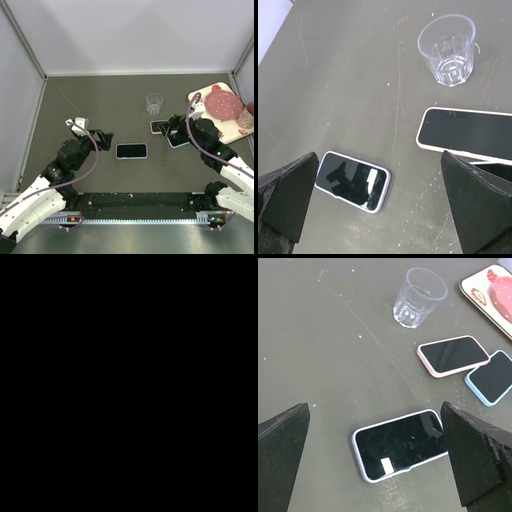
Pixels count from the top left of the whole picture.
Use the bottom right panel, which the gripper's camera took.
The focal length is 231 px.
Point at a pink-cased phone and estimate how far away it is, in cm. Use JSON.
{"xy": [453, 354], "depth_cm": 45.5}
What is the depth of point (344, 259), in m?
0.526
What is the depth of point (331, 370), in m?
0.377
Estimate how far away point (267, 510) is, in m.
0.093
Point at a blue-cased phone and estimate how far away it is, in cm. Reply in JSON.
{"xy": [494, 376], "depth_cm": 46.7}
